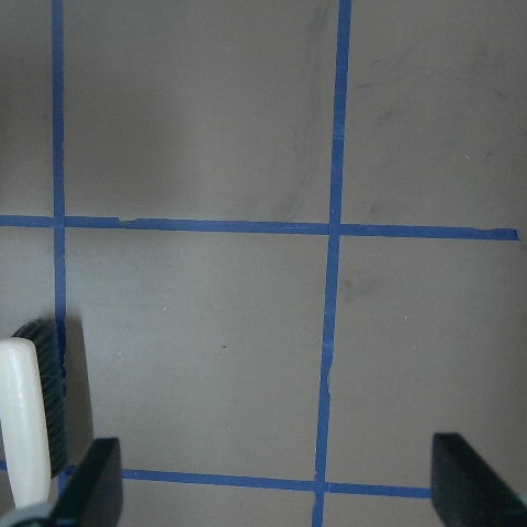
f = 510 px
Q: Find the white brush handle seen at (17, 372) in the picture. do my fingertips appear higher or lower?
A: Lower
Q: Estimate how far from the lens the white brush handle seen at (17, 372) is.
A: Approximately 41.7 centimetres
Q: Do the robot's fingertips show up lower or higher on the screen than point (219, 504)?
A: Higher
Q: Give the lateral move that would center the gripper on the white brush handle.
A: 19.4 centimetres left
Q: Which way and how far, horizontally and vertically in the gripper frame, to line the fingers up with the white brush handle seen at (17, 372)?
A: 19.4 centimetres left; 5.5 centimetres down
